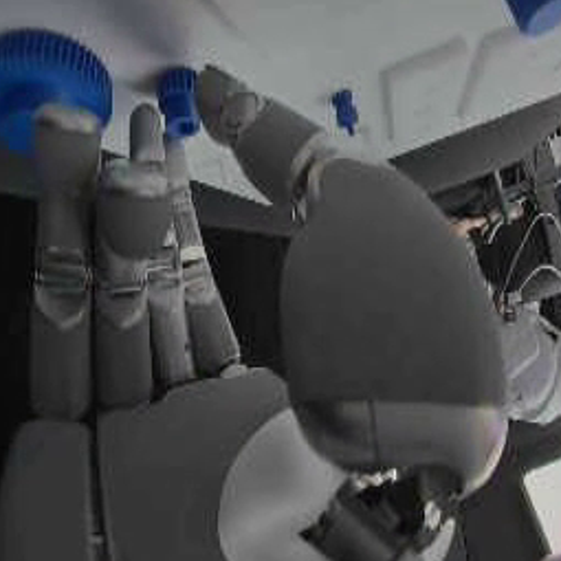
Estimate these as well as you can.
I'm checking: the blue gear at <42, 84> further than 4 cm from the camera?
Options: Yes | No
Yes
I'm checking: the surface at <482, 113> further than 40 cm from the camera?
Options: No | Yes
No
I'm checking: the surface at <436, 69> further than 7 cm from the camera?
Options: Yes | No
Yes
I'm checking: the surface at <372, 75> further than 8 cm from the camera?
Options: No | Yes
Yes
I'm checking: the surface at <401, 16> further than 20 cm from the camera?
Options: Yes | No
No
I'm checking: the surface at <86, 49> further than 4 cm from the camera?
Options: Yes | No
Yes
